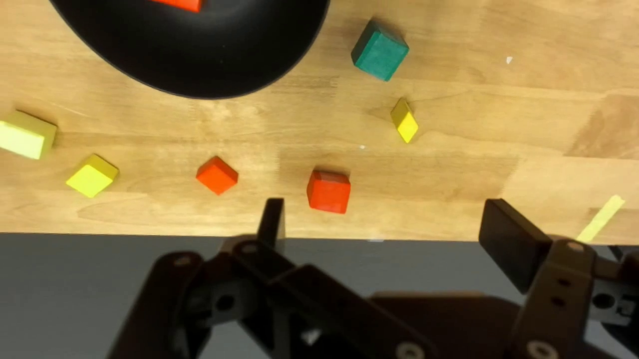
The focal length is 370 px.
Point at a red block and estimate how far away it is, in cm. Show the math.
Position in the image: (329, 193)
Opposite edges: (325, 211), (331, 171)
Apparent span = √((331 - 325)² + (211 - 171)²) = 40 px
Real span ≈ 4.5 cm
Depth = focal length × real span / apparent span = 370 × 4.5 / 40 = 41.6 cm
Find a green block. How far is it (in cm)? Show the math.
Position in the image: (381, 54)
Opposite edges: (359, 38), (401, 63)
Apparent span = √((401 - 359)² + (63 - 38)²) = 49 px
Real span ≈ 4.0 cm
Depth = focal length × real span / apparent span = 370 × 4.0 / 49 = 30.2 cm
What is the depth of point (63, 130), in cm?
34.6
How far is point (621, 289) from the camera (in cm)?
11.1
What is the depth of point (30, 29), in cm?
28.7
